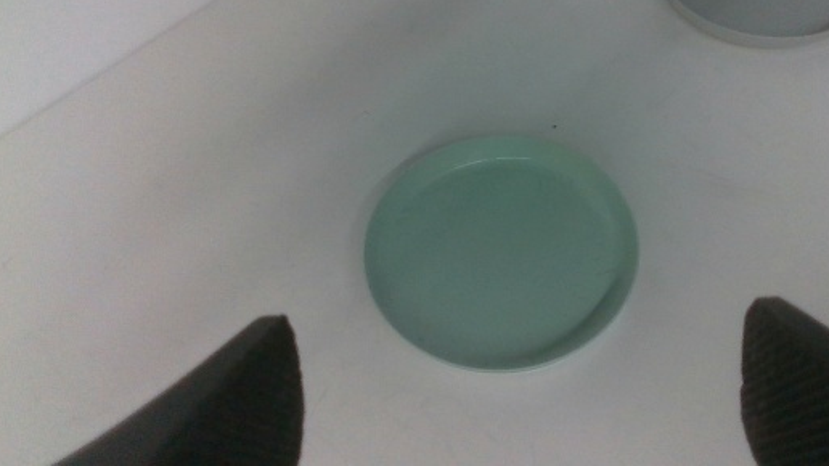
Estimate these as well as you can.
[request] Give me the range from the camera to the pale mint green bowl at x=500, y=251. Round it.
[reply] Around 52cm
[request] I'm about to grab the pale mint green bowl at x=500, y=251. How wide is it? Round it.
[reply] Around 19cm
